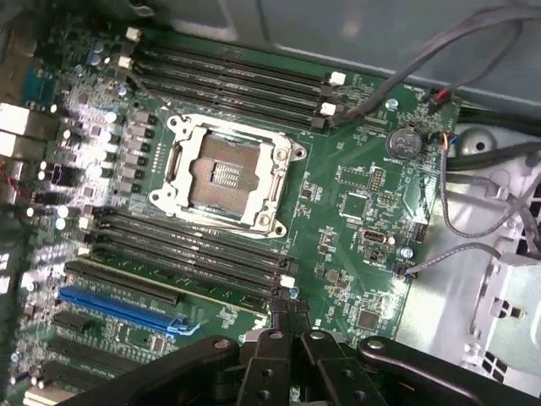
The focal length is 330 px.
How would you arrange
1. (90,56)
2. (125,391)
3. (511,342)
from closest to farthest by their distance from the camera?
(125,391) → (511,342) → (90,56)

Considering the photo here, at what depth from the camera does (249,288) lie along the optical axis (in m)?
0.234

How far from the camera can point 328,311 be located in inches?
9.13

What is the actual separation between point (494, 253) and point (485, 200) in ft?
0.121

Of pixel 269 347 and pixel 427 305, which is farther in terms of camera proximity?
pixel 427 305

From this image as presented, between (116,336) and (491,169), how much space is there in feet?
0.989

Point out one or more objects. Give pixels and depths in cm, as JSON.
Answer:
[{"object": "motherboard", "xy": [356, 211], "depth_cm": 22.8}]

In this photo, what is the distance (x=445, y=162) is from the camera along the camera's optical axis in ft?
0.669

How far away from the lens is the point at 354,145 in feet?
0.747

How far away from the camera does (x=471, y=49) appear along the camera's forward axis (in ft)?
0.553

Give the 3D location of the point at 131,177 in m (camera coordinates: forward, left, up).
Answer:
(0.239, 0.100, 0.022)

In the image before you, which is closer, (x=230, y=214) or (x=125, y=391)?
(x=125, y=391)

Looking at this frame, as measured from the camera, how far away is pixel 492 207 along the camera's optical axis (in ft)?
0.757

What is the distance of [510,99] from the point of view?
21.0 centimetres

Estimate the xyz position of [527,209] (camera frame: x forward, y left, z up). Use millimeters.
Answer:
(216, -169, -1)

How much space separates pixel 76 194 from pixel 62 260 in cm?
5.2

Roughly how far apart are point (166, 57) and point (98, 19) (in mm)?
64

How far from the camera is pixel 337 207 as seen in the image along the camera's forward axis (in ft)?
0.754
